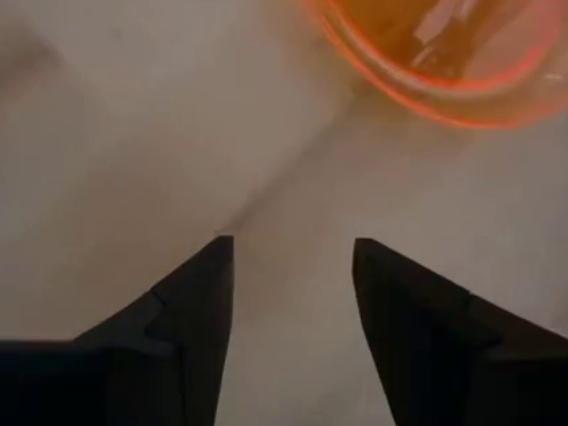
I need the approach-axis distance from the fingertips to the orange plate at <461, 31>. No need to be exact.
0.09 metres
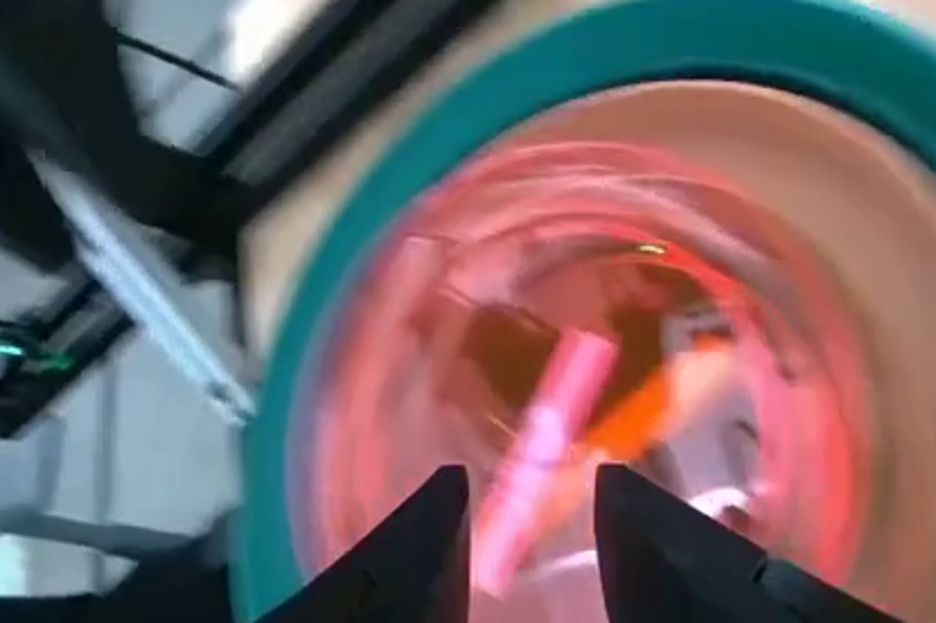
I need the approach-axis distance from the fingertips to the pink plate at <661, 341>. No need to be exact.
0.08 metres
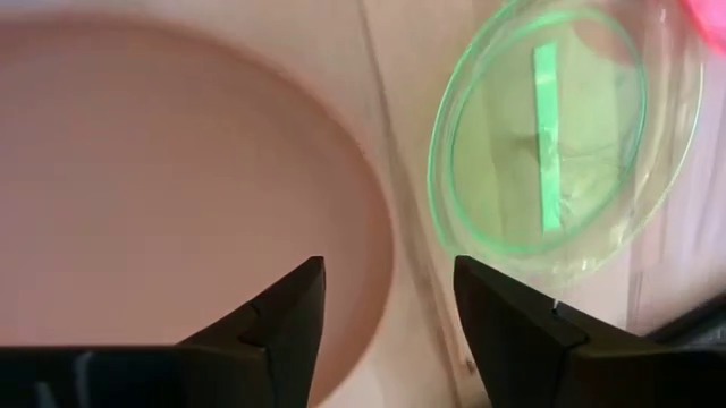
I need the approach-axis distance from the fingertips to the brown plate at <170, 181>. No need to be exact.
0.03 metres
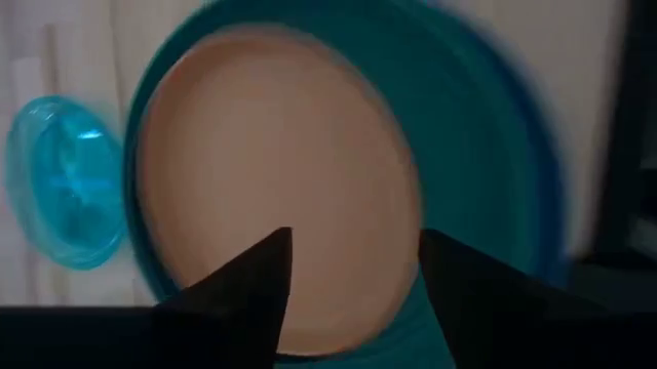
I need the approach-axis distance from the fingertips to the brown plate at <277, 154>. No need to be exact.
0.11 metres
